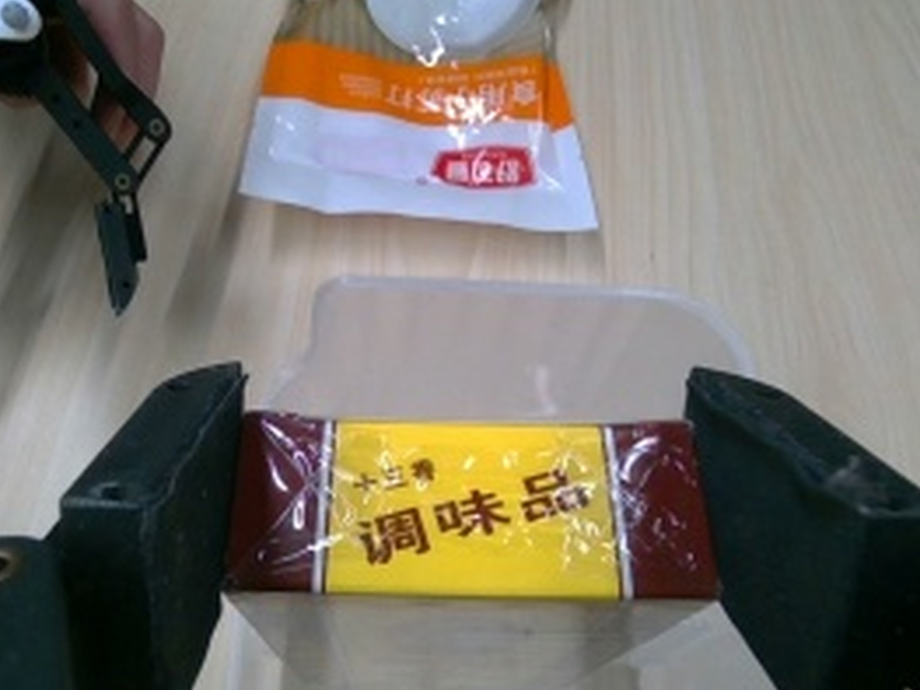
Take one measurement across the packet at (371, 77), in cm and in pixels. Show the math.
Real span ≈ 14.2 cm
Opposite edges: (265, 69), (565, 94)
Span in pixels = √((565 - 265)² + (94 - 69)²) = 301 px
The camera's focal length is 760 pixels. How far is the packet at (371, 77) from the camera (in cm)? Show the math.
Depth = focal length · real span / span in pixels = 760 · 14.2 / 301 = 35.9 cm
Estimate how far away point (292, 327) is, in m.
0.322
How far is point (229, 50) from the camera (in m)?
0.399
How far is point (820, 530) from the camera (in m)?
0.068
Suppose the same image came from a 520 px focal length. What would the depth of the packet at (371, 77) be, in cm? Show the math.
Depth = focal length · real span / span in pixels = 520 · 14.2 / 301 = 24.5 cm
